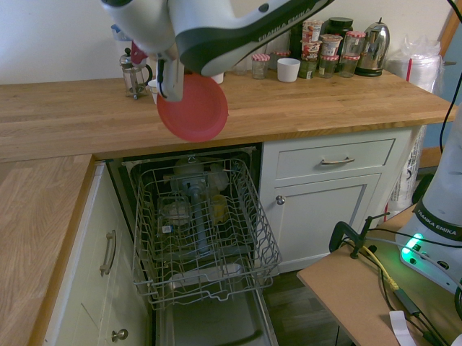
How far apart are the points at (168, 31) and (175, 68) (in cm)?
11.2
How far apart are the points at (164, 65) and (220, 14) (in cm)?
18.8
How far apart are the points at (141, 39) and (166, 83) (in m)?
0.114
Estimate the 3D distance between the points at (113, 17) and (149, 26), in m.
0.049
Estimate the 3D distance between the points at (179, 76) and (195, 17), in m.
0.213
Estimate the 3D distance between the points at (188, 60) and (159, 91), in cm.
15.3
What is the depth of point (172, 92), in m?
0.577
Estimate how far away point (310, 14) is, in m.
0.418
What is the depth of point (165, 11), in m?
0.437
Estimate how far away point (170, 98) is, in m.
0.605
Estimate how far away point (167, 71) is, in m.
0.557
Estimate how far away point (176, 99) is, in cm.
60.7
